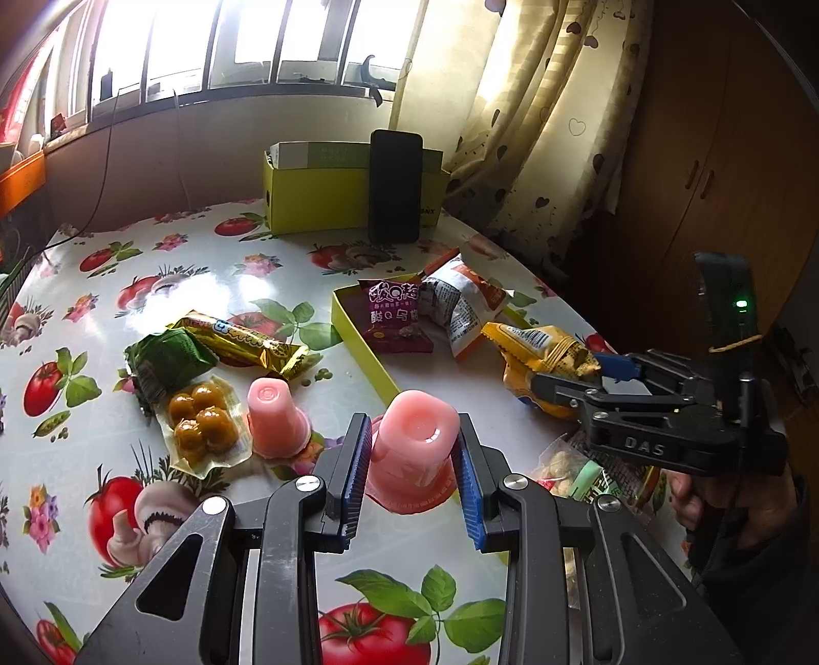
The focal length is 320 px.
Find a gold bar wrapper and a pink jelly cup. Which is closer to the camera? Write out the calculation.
Gold bar wrapper: at (229, 340), depth ≈ 22.1 cm
Pink jelly cup: at (410, 477), depth ≈ 9.9 cm
Compare the depths: 9.9 < 22.1
Closer: pink jelly cup
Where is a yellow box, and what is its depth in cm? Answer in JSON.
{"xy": [302, 199], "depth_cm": 37.2}
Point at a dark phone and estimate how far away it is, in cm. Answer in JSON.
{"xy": [393, 222], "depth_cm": 41.2}
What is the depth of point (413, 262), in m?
0.40
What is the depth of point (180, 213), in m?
0.41
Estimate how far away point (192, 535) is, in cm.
5.2
